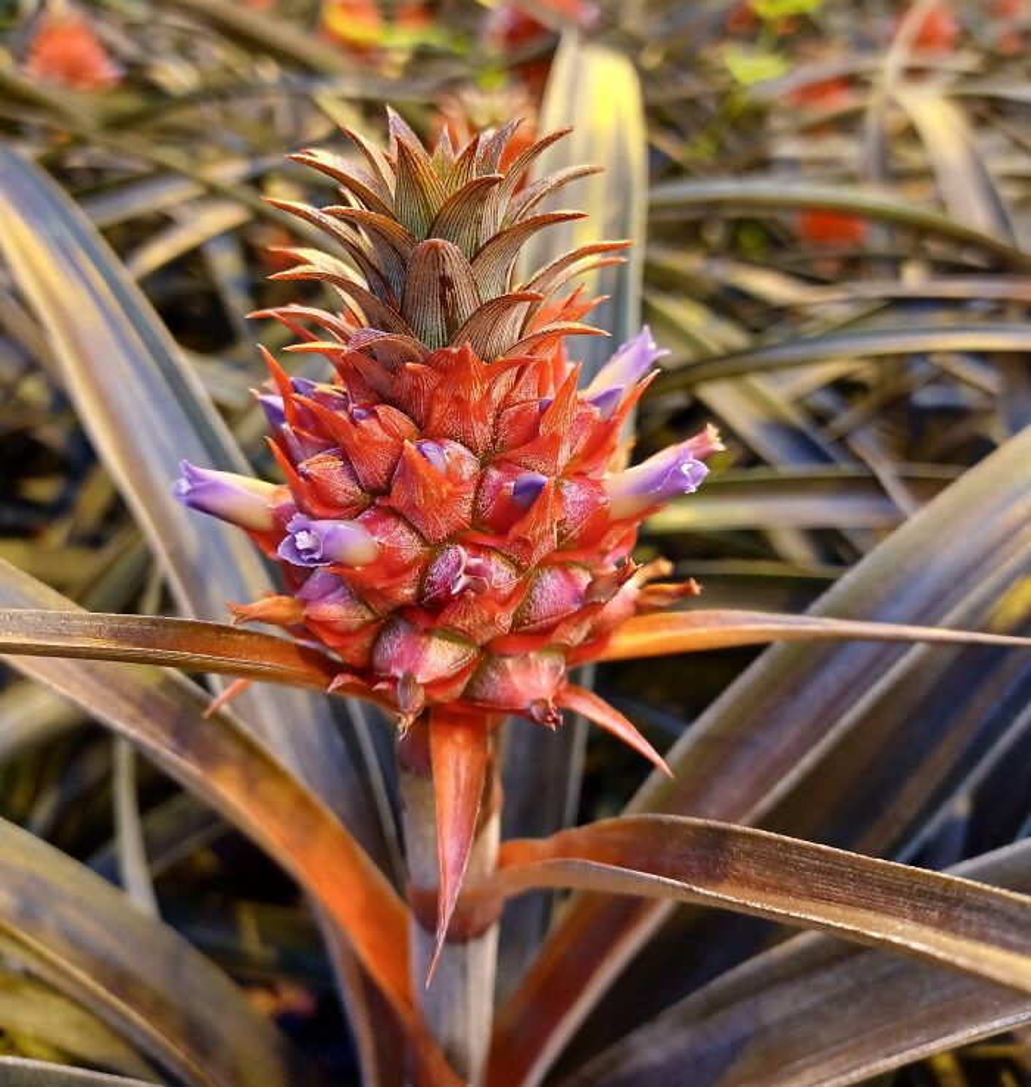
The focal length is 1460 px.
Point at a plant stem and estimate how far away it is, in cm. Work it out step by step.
Location: (466, 936)
Edges: (421, 720), (472, 1086)
Span in pixels = √((472 - 421)² + (1086 - 720)²) = 370 px
True span ≈ 7.4 cm
Distance = focal length × true span / span in pixels = 1460 × 7.4 / 370 = 29.2 cm
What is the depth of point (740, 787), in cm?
31.5
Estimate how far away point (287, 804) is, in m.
0.305
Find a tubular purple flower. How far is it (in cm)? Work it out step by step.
Location: (660, 476)
Edges: (609, 508), (719, 441)
Span in pixels = √((719 - 609)² + (508 - 441)²) = 129 px
True span ≈ 2.3 cm
Distance = focal length × true span / span in pixels = 1460 × 2.3 / 129 = 26.0 cm
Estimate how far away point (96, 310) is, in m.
0.363
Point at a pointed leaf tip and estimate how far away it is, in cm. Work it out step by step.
Location: (455, 807)
Edges: (429, 981), (461, 719)
Span in pixels = √((461 - 429)² + (981 - 719)²) = 264 px
True span ≈ 4.6 cm
Distance = focal length × true span / span in pixels = 1460 × 4.6 / 264 = 25.4 cm
